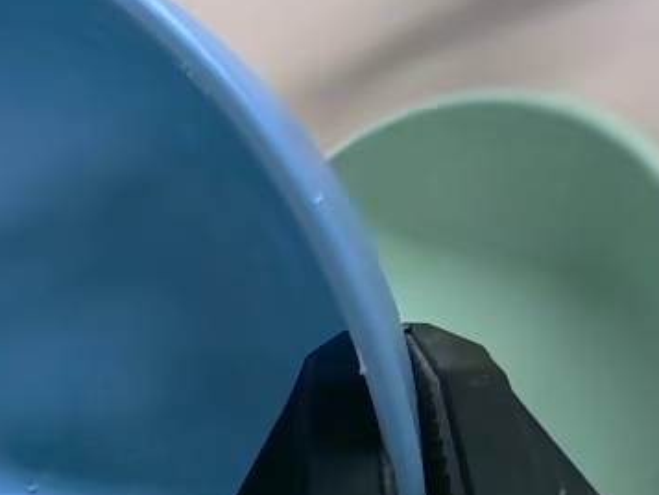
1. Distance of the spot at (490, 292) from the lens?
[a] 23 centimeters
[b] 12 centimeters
a
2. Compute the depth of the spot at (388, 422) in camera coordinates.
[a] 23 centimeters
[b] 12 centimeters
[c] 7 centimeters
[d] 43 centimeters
c
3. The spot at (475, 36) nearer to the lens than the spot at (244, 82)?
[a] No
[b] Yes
a
